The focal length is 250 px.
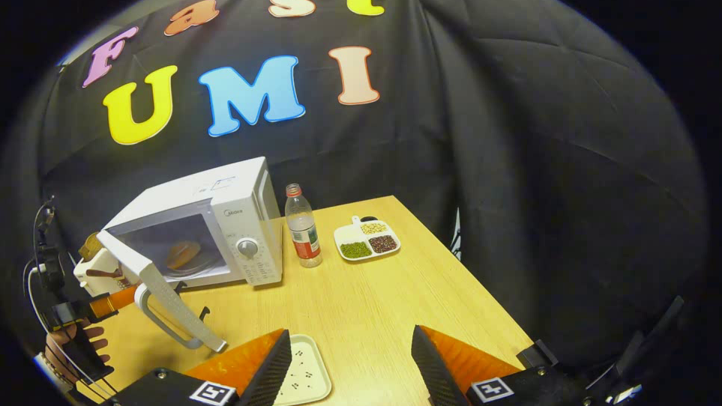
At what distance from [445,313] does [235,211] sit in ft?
1.459

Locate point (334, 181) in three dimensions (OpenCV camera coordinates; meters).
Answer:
(-0.097, -0.090, 0.873)

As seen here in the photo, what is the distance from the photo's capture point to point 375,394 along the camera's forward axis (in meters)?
0.248

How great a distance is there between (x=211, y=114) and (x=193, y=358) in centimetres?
79.0

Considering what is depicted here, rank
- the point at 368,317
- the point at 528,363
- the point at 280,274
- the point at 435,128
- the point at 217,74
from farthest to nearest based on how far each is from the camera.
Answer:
1. the point at 435,128
2. the point at 217,74
3. the point at 280,274
4. the point at 368,317
5. the point at 528,363

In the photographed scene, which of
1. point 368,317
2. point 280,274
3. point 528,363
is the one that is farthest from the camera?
point 280,274

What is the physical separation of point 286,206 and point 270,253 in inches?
4.68

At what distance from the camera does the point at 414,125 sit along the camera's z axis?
880 millimetres

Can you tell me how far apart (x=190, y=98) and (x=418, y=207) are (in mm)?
1000

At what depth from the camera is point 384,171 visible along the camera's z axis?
915mm

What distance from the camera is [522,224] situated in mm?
627

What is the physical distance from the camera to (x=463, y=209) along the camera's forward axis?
0.822 m

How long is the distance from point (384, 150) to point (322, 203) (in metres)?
0.326

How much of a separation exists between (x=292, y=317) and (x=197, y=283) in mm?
268

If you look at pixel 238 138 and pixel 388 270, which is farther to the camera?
pixel 238 138

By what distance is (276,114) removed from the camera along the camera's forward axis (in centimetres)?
73.4

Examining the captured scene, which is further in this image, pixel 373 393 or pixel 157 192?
pixel 157 192

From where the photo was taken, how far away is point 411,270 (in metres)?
0.513

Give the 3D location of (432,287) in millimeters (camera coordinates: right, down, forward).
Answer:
(151, 194, 456)

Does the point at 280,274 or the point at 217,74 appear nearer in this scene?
the point at 280,274

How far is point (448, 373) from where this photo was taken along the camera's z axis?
0.075 meters

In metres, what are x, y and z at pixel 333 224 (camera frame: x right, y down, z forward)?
(-0.085, 0.074, 0.732)

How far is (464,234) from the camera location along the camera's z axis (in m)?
0.847
